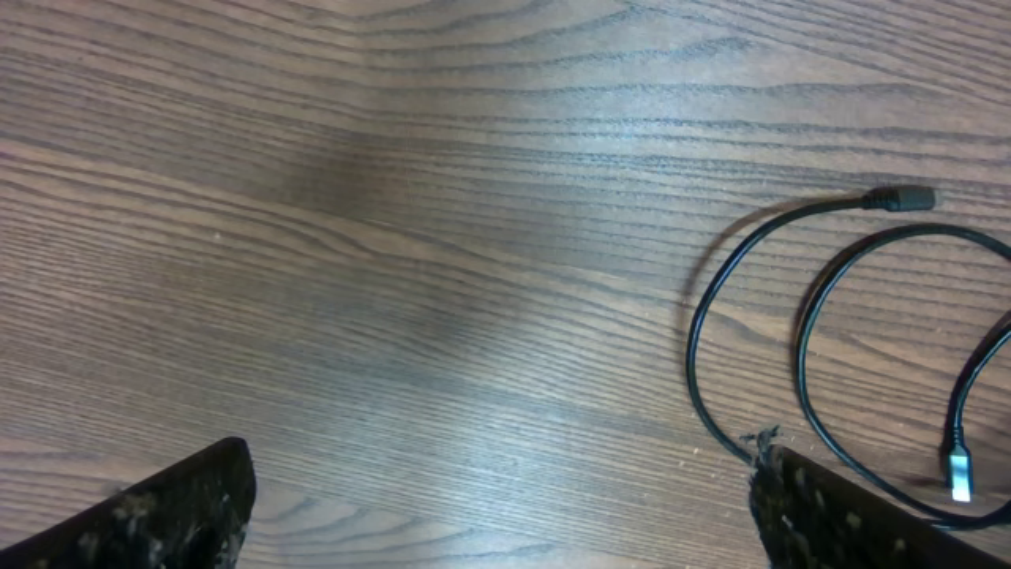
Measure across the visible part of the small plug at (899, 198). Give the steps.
Physical size ≈ 3.5 cm
Endpoints: (863, 198), (935, 198)
Size in the image = 935 − 863 = 72 px
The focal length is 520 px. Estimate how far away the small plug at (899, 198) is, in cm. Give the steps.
Depth = focal length × physical size ÷ size in the image = 520 × 3.5 ÷ 72 = 25.3 cm
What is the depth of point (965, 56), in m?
0.231
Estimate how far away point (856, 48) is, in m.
0.230
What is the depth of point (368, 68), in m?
0.229
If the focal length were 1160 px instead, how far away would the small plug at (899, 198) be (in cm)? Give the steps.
Depth = focal length × physical size ÷ size in the image = 1160 × 3.5 ÷ 72 = 56.4 cm
